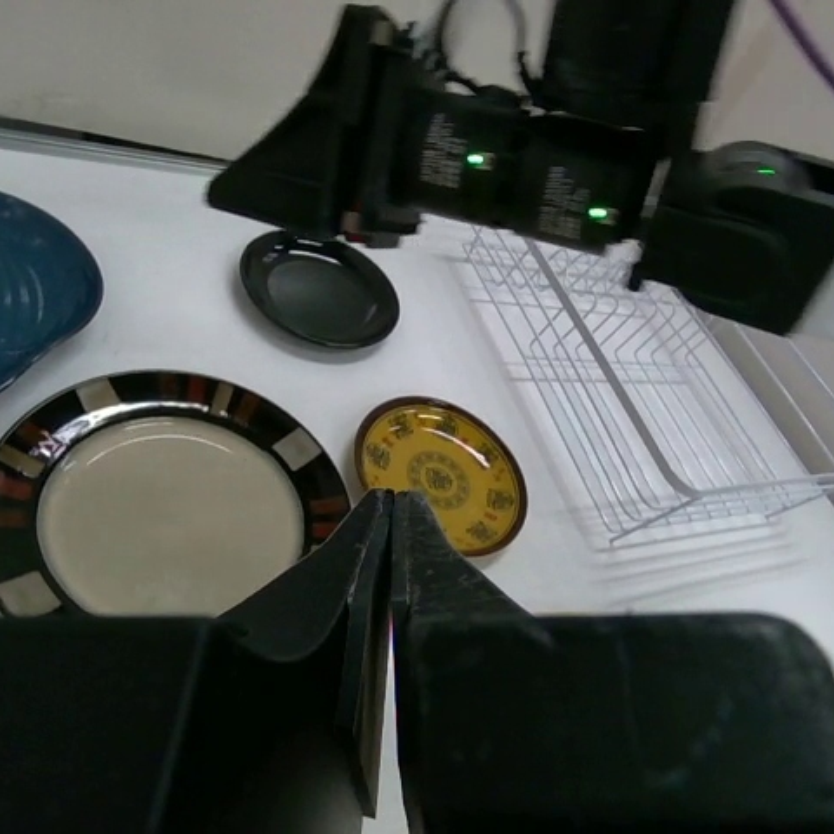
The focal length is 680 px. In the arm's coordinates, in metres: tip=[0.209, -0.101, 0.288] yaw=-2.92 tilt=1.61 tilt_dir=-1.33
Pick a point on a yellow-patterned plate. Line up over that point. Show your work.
Yellow-patterned plate: pixel (419, 443)
Going straight down, the gripper lands at: (187, 798)
Offset right in the picture ≈ 0.128 m
Offset up in the picture ≈ 0.278 m
Picture right, in the arm's axes = (cos(yaw), sin(yaw)) = (cos(-2.92), sin(-2.92)) = (-0.976, -0.220)
Picture up, in the arm's axes = (-sin(yaw), cos(yaw)) = (0.220, -0.976)
Move = offset right × picture right + offset up × picture up = 0.128 × (-0.976, -0.220) + 0.278 × (0.220, -0.976) = (-0.064, -0.299) m
Target = tip + move = (0.209, -0.101) + (-0.064, -0.299) = (0.145, -0.400) m
Length of the move = √((-0.064)² + (-0.299)²) = 0.306 m
Lined up before moving (within 0.02 m)? 0.306 ≥ 0.02, so no
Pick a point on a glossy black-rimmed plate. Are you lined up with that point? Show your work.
Glossy black-rimmed plate: pixel (153, 490)
Going straight down, the gripper lands at: (187, 798)
Offset right in the picture ≈ -0.059 m
Offset up in the picture ≈ 0.170 m
Picture right, in the arm's axes = (cos(yaw), sin(yaw)) = (cos(-2.92), sin(-2.92)) = (-0.976, -0.220)
Picture up, in the arm's axes = (-sin(yaw), cos(yaw)) = (0.220, -0.976)
Move = offset right × picture right + offset up × picture up = -0.059 × (-0.976, -0.220) + 0.170 × (0.220, -0.976) = (0.095, -0.153) m
Target = tip + move = (0.209, -0.101) + (0.095, -0.153) = (0.304, -0.254) m
Length of the move = √(0.095² + (-0.153)²) = 0.180 m
Lined up (within 0.02 m)? 0.180 ≥ 0.02, so no
